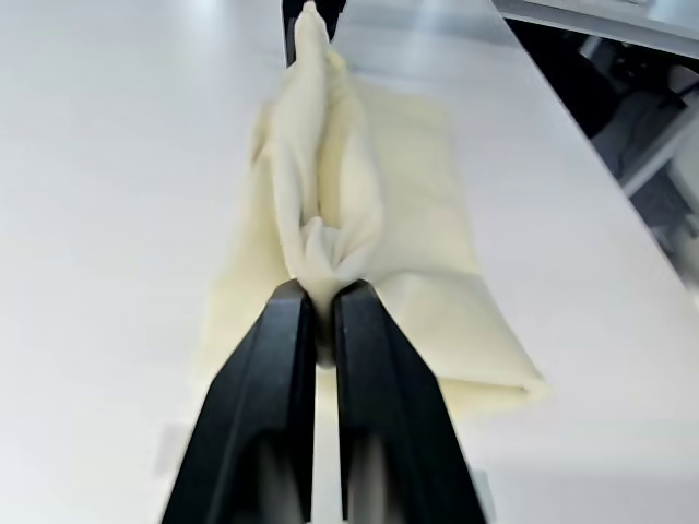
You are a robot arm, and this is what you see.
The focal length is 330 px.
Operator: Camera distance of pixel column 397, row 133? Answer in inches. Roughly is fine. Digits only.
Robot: 11
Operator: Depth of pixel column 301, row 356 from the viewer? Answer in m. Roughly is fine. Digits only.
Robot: 0.06
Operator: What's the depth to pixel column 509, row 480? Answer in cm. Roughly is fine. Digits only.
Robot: 14
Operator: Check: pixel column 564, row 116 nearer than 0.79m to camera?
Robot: Yes
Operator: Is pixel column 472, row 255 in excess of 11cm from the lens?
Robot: Yes
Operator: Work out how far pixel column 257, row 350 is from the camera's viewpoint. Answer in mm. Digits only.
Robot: 63
